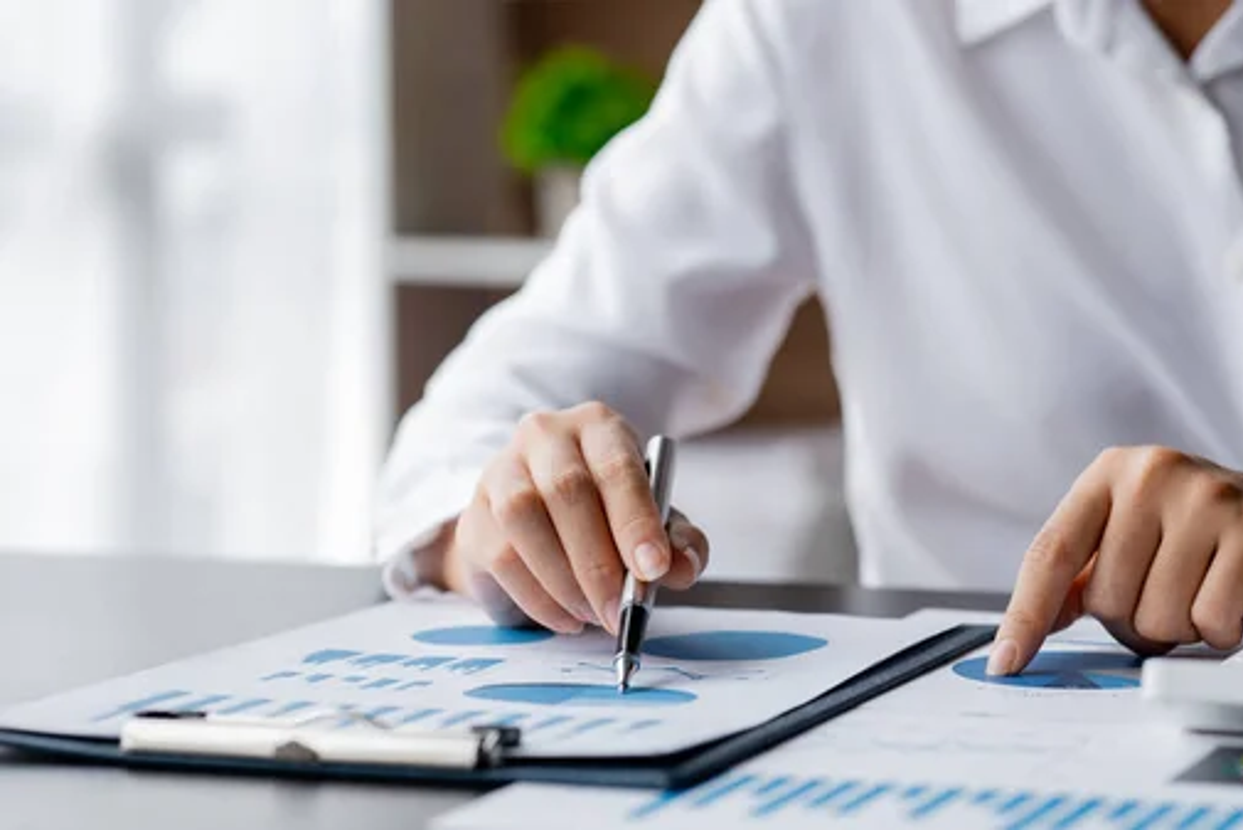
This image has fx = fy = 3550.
Prompt: Given 0.76 m, is the spot at pixel (1143, 636) nearer the camera than that?
Response: no

Prompt: What's the range from the camera to the silver pen?
Response: roughly 1.45 m

Prompt: Give an estimate of the distance between the silver pen at pixel (636, 587) and the spot at pixel (1182, 355).
Response: roughly 0.57 m

Prompt: How far is the spot at pixel (1143, 636) located from the spot at pixel (1091, 38)?
Response: roughly 0.57 m

Prompt: the depth at the spot at pixel (1182, 355)?
Response: roughly 1.94 m

Prompt: How far does the spot at pixel (1212, 28) lie from the point of view of this shot?
Response: roughly 1.92 m

